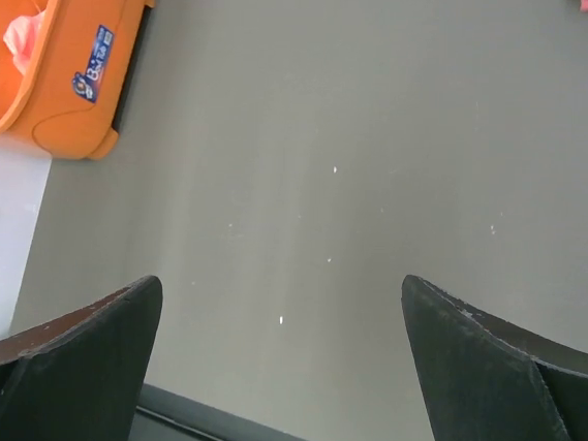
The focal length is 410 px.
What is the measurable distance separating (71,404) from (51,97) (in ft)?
1.984

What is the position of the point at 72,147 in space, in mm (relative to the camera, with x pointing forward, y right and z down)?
(640, -353, -117)

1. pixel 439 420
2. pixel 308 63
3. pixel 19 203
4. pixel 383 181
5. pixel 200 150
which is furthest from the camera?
pixel 19 203

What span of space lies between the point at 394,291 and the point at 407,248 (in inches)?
1.85

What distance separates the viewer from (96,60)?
0.627 metres

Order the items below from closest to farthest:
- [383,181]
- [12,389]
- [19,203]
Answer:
[12,389]
[383,181]
[19,203]

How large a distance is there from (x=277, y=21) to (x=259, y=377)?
477 mm

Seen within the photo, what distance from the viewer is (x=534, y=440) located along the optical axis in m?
0.070

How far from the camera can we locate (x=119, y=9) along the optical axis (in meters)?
0.656

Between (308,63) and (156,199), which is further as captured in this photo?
(156,199)

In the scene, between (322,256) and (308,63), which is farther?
(308,63)

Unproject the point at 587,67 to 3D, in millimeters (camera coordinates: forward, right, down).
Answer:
(380, 276, -144)

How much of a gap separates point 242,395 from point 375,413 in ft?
0.524

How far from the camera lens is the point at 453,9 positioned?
455mm

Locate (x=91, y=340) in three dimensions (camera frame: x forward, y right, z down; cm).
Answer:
(9.4, -4.8, 2.8)

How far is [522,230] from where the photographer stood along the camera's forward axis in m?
0.375

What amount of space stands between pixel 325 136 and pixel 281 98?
0.092m

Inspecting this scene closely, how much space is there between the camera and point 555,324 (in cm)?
34.6

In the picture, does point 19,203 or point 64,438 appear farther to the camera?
point 19,203

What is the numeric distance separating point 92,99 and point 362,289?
506 millimetres

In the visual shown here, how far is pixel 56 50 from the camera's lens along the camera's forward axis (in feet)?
1.854

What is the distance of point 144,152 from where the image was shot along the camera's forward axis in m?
0.644

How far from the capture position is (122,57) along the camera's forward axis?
26.39 inches
